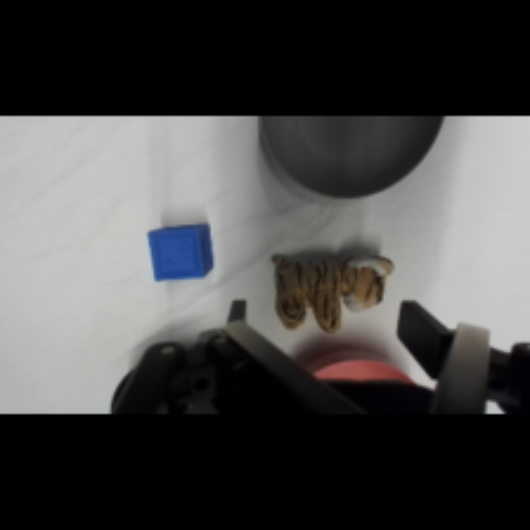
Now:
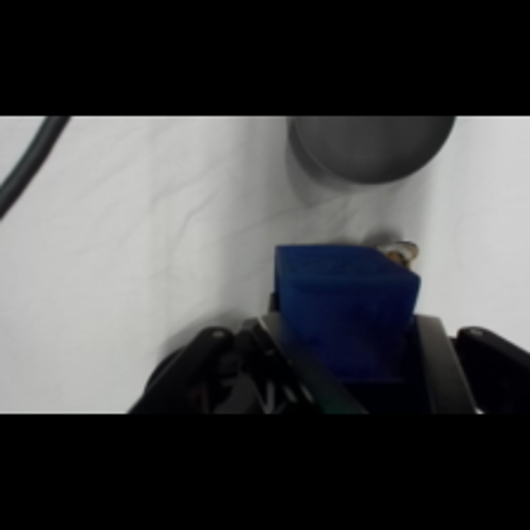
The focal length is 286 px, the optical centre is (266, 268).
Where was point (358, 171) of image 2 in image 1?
[335, 176]
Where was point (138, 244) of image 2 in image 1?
[102, 249]
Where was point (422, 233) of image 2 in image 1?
[404, 240]
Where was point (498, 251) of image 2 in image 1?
[480, 263]
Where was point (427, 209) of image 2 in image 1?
[408, 217]
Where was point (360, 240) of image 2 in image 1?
[336, 248]
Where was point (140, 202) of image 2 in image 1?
[102, 204]
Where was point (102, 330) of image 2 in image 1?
[72, 334]
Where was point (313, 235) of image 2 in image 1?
[286, 243]
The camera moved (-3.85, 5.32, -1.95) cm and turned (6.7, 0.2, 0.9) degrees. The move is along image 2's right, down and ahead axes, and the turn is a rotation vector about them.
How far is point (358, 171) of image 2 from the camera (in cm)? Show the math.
In image 1: (335, 176)
Lens distortion: small
Without the rotation = (335, 176) rotated by (-6.7, -0.2, -0.9) degrees = (331, 211)
Shift in y = 211 - 171 = 40 px
Pixels from centre = 211 - 268 = -57 px
Depth = (focal length · move down - pixels from centre · move ahead) / shift = (286 · 5.32 - (-57) · (-1.95)) / 40 = (1521.52 - 111.15) / 40 = 1410.37 / 40 = 35.3 cm
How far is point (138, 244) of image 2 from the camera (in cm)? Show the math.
In image 1: (102, 249)
Lens distortion: small
Without the rotation = (102, 249) rotated by (-6.7, -0.2, -0.9) degrees = (101, 285)
Shift in y = 285 - 244 = 41 px
Pixels from centre = 285 - 268 = 17 px
Depth = (focal length · move down - pixels from centre · move ahead) / shift = (286 · 5.32 - 17 · (-1.95)) / 41 = (1521.52 - (-33.15)) / 41 = 1554.67 / 41 = 37.9 cm
